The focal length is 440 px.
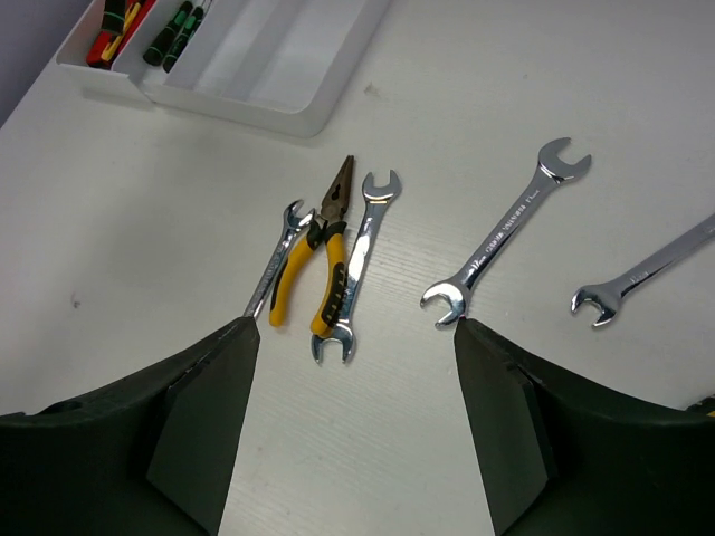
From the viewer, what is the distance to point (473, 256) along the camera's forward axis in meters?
0.333

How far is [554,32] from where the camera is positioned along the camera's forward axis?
1.281 ft

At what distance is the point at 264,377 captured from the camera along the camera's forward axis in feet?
1.134

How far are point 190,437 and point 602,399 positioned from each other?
0.081 metres

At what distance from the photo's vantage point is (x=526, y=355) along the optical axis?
10.5cm

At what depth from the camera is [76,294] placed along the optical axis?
42.9cm

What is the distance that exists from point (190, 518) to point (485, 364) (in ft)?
0.251

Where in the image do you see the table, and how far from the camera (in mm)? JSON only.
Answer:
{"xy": [134, 246], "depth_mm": 430}

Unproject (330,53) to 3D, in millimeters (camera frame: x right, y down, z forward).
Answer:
(-24, -219, 450)

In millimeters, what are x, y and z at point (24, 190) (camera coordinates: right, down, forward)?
(-384, -89, 507)

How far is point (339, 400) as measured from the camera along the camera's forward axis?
1.063 feet

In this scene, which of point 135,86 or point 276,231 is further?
point 135,86

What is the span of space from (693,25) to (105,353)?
1.883ft

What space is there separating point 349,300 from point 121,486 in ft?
0.927

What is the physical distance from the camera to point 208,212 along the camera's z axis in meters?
0.421

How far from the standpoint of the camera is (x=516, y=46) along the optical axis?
1.298 ft

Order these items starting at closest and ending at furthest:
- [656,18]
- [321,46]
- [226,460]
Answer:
[226,460]
[656,18]
[321,46]

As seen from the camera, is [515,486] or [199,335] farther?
[199,335]
